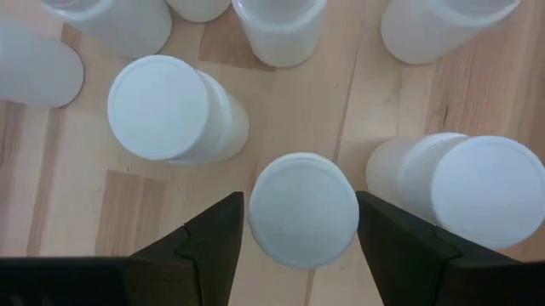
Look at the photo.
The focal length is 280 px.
[INFO] wrist frame vert delta from the tool axis to the bottle at (x=427, y=25): up by 6.6 cm
[INFO] the bottle at (x=427, y=25) distance along gripper axis: 3.1 cm
[INFO] the bottle at (x=427, y=25) lateral side vs the fingertips: right
